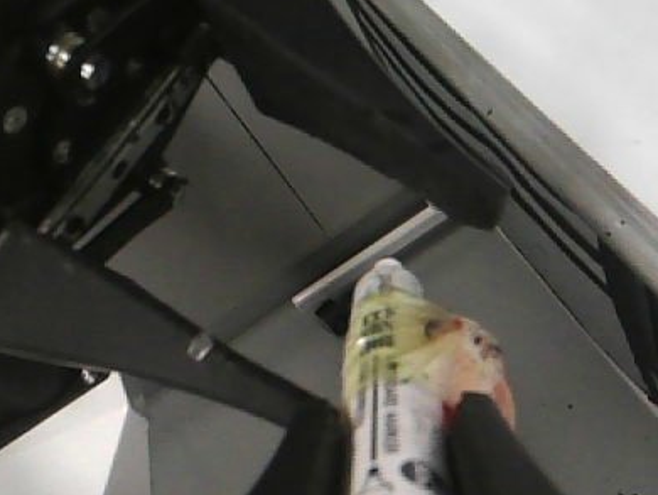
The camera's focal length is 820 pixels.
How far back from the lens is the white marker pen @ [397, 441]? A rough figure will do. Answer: 4 inches
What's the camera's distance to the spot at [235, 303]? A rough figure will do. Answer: 58 inches
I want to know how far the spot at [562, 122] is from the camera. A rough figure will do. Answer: 12 inches
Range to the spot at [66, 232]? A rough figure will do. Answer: 7 inches
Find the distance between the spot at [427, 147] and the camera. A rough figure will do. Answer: 7 inches
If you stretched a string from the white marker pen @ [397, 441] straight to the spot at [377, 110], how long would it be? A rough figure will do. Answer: 4 inches
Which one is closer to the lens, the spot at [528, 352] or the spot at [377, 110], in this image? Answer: The spot at [377, 110]
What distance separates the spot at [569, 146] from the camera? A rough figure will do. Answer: 12 inches
